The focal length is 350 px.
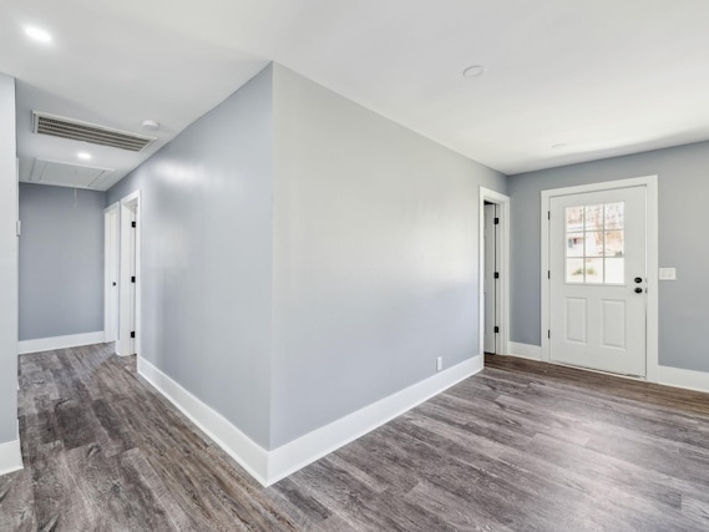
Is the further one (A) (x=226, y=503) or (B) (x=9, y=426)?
(B) (x=9, y=426)

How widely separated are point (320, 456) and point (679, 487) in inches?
83.9

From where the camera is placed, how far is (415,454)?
92.8 inches

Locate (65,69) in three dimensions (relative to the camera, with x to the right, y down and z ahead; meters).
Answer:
(-1.79, -1.22, 2.17)

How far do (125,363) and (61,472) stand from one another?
2.55 meters

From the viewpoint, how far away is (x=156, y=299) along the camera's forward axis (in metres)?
3.59

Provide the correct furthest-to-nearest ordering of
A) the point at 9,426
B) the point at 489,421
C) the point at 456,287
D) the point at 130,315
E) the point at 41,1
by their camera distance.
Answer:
the point at 130,315 → the point at 456,287 → the point at 489,421 → the point at 9,426 → the point at 41,1

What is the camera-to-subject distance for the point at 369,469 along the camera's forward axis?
218cm

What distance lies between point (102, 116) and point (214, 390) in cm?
236

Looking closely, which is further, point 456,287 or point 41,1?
point 456,287

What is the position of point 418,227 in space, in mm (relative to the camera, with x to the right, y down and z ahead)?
(584, -355, 3182)

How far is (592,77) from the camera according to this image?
227cm

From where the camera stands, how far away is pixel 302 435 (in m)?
2.24

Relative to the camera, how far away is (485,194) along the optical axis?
426 cm

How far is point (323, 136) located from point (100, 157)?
3017mm

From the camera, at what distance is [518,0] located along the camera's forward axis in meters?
1.60

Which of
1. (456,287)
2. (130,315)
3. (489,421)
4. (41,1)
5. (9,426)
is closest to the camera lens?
(41,1)

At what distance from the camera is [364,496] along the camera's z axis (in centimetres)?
193

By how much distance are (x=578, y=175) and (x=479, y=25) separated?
10.5ft

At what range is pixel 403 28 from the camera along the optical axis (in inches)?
70.7

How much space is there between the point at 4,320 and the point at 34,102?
1.60 metres

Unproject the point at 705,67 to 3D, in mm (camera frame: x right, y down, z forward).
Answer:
(2182, -1231, 2137)

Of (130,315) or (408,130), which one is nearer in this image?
(408,130)
